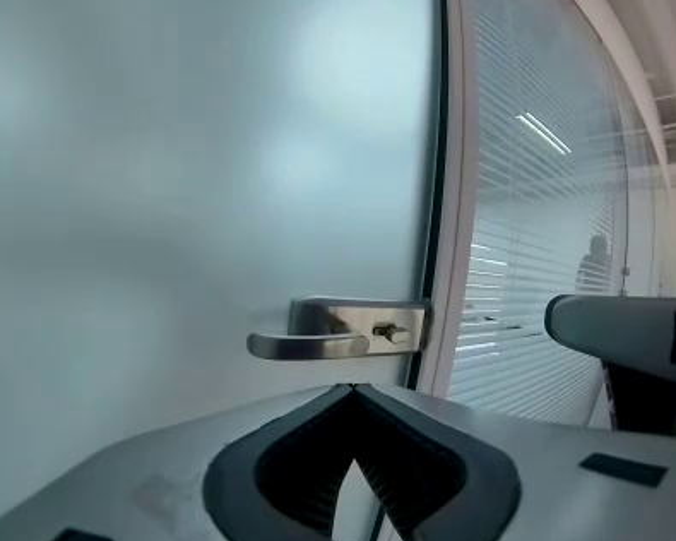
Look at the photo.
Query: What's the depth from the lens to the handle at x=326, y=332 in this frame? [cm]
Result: That's 28.5 cm.
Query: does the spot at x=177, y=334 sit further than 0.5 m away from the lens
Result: no
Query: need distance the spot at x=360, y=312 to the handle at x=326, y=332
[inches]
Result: My estimate is 1.8 in.
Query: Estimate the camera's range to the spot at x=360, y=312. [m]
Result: Depth: 0.296 m.
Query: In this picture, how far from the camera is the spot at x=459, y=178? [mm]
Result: Around 322 mm.
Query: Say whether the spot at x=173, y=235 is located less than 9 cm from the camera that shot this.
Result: no
